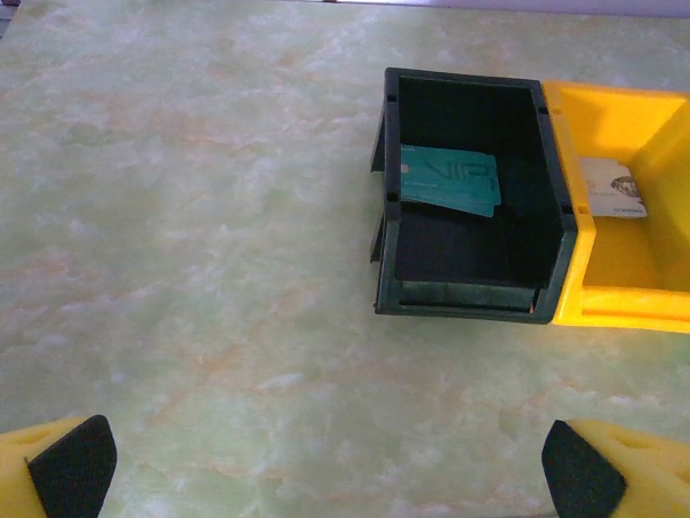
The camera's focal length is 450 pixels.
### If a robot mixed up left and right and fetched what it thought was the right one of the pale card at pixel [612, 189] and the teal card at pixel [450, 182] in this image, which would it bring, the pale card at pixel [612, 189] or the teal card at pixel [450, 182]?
the teal card

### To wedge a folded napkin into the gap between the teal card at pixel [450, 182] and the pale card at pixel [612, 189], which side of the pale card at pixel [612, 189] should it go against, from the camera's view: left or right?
left

